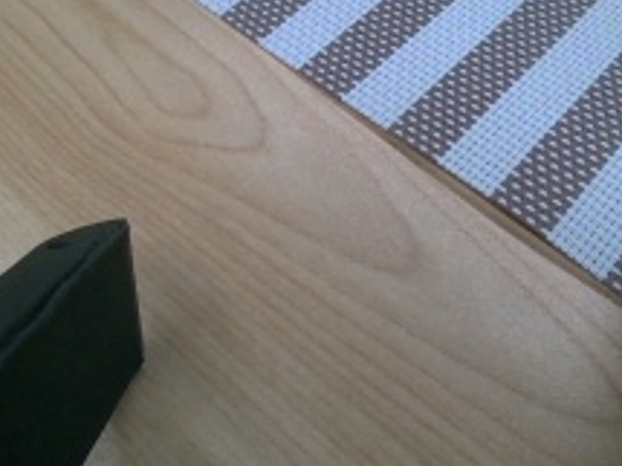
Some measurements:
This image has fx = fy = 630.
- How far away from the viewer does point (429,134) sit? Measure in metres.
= 0.115
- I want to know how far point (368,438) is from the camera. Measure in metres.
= 0.093
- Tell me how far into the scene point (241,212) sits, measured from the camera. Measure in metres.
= 0.111
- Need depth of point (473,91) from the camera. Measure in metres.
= 0.119
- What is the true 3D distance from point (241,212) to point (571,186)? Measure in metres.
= 0.058
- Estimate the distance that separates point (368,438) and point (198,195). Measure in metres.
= 0.051
